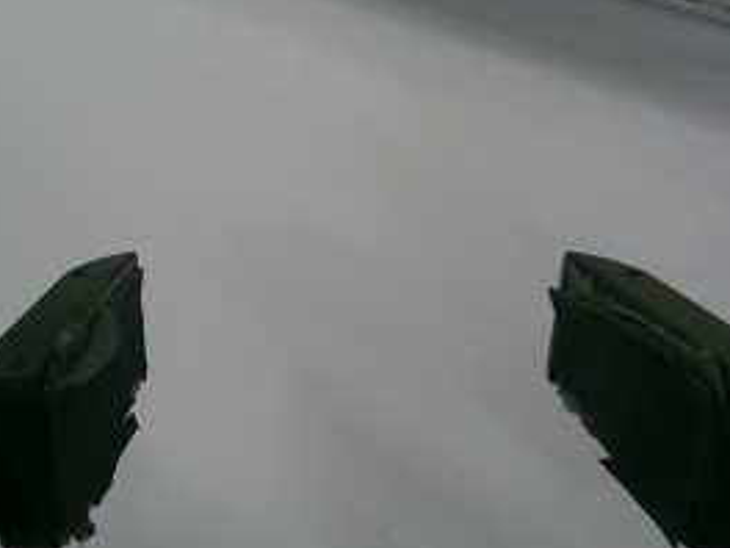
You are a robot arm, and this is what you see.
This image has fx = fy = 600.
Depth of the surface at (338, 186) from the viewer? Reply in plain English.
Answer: Roughly 0.227 m from the viewpoint.
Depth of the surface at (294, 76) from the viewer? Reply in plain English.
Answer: Roughly 0.254 m from the viewpoint.
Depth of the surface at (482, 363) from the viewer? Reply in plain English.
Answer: Roughly 0.192 m from the viewpoint.
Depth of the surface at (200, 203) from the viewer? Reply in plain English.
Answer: Roughly 0.232 m from the viewpoint.
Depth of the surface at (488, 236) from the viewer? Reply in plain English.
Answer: Roughly 0.210 m from the viewpoint.
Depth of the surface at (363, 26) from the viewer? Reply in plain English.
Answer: Roughly 0.260 m from the viewpoint.
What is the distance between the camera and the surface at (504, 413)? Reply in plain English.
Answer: I'd estimate 0.185 m.
